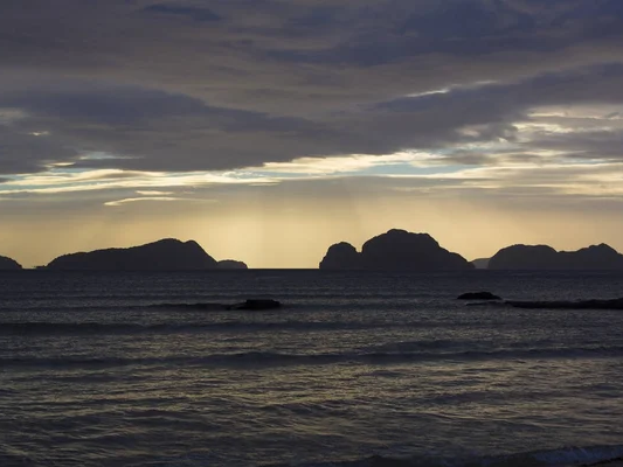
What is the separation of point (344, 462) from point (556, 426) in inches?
319

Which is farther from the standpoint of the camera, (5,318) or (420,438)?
(5,318)

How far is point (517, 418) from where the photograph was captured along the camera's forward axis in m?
23.1

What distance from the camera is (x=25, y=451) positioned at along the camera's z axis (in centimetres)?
1961

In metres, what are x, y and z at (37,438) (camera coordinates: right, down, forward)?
(-8.45, 6.34, 20.83)

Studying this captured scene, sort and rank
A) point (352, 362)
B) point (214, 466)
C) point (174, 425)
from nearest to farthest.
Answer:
point (214, 466), point (174, 425), point (352, 362)

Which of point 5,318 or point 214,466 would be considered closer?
point 214,466

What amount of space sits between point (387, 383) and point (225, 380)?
7397mm

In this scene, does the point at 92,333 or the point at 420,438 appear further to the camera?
the point at 92,333

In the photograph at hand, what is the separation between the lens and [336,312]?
75666 mm

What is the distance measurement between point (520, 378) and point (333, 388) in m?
8.99

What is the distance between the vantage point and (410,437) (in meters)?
20.9

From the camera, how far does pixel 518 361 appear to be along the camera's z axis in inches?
1446

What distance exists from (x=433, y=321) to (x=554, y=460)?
144 feet

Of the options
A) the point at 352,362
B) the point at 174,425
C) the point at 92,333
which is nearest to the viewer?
the point at 174,425

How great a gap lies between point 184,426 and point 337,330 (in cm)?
3235

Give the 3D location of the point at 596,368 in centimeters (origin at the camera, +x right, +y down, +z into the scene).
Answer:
(1451, 687, 3407)

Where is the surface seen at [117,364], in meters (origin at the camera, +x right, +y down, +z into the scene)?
(-10.28, 6.98, 35.71)

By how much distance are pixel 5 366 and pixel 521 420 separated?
85.3ft

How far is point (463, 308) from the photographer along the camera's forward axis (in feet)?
262

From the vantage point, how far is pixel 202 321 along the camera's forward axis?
62643 mm

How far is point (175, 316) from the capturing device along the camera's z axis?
68359 mm

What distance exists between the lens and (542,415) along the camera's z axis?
77.5 feet
